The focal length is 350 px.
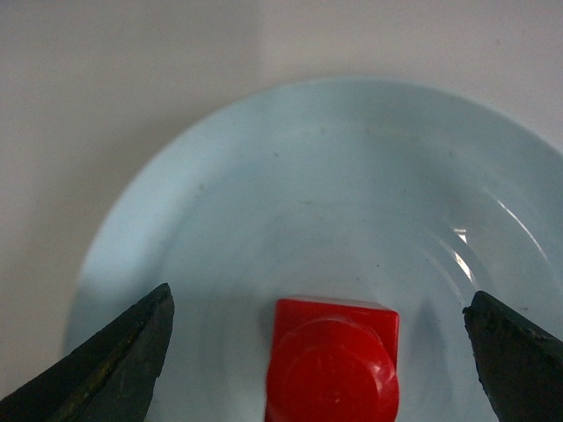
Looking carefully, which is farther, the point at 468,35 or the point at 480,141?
the point at 468,35

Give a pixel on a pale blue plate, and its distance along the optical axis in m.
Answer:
[308,175], 0.135 m

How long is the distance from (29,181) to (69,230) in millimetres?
34

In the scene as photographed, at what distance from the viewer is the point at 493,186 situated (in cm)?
12.3

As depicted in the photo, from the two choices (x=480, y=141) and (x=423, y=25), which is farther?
(x=423, y=25)

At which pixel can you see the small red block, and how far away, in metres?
(332,360), 0.074 metres

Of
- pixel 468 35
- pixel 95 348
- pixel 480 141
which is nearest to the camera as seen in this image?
pixel 95 348

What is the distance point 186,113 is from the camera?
152mm

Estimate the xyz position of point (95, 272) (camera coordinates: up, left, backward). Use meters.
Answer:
(-0.020, 0.070, -0.128)

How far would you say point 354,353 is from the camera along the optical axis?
0.076 m

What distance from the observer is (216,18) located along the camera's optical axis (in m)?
0.163

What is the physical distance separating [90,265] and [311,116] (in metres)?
0.099

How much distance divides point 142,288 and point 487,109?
0.458ft

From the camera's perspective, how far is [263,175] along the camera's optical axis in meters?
0.137

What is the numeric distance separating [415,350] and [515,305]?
3.7cm

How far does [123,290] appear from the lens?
0.132 m

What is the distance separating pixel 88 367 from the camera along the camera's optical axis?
67 mm

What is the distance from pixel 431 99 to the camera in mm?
121

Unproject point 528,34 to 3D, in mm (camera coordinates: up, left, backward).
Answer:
(75, -99, -142)
